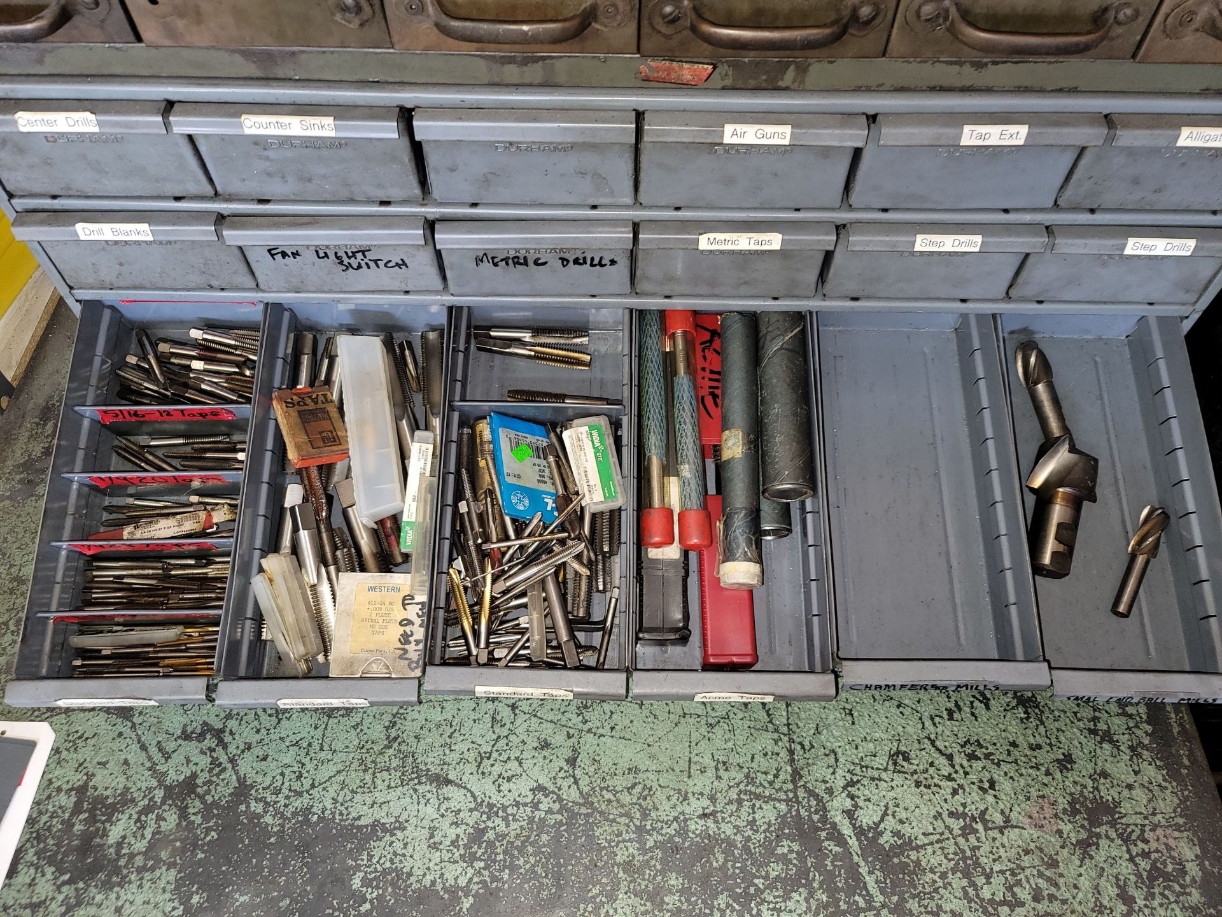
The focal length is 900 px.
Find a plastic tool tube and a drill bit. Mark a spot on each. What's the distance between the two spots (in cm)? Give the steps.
Plastic tool tube: pixel (738, 454), depth ≈ 60.1 cm
Drill bit: pixel (1054, 471), depth ≈ 60.2 cm
Gap across the image ≈ 21.2 cm
Depth gap = 60.2 - 60.1 = 0.1 cm
Straight-line distance = √(gap across the image² + depth gap²) = √(21.2² + 0.1²) = 21.2 cm
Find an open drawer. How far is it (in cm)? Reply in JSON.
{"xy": [264, 516], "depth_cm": 58.7}
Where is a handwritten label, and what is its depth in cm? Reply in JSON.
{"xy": [142, 547], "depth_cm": 58.6}
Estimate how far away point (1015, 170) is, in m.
0.50
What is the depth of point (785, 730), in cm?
60.3
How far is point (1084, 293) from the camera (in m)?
0.59
